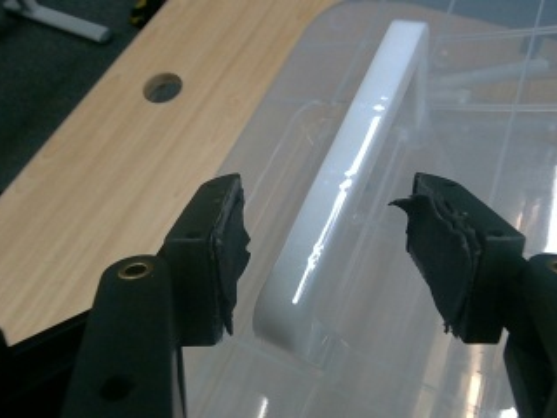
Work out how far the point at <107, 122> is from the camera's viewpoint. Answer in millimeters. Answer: 462 millimetres.
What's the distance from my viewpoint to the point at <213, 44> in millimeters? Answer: 499 millimetres.
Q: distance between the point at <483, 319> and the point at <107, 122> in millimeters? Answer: 474 millimetres.
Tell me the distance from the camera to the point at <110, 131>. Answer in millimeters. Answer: 457 millimetres.
